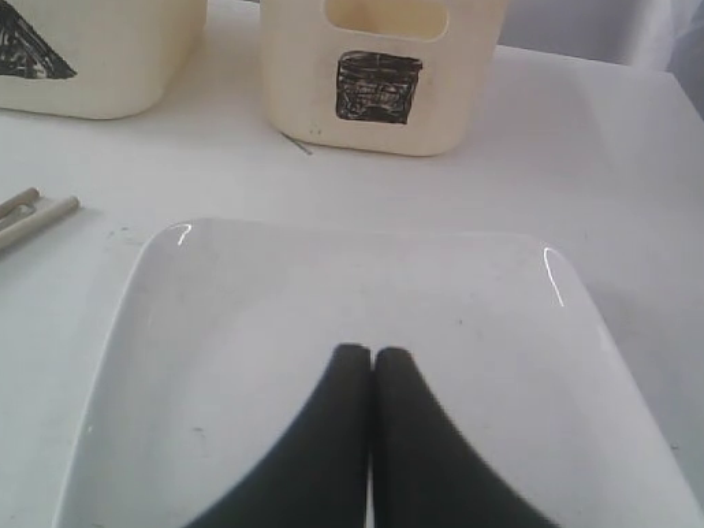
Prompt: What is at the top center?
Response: It is a cream-colored plastic bin or basket with a handle cutout and a black scribbled patch.

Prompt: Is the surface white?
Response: Yes, the surface is white.

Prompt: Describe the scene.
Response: A white, rounded rectangular tray or plate sits on a white surface, with dark gripper fingers reaching over it from the bottom. Behind it are two cream-colored containers with black scribbled-over patches. A couple of thin beige sticks lie at the left edge.

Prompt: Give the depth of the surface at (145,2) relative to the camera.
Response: 45.2 centimetres

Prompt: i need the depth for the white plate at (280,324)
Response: 36.3 centimetres

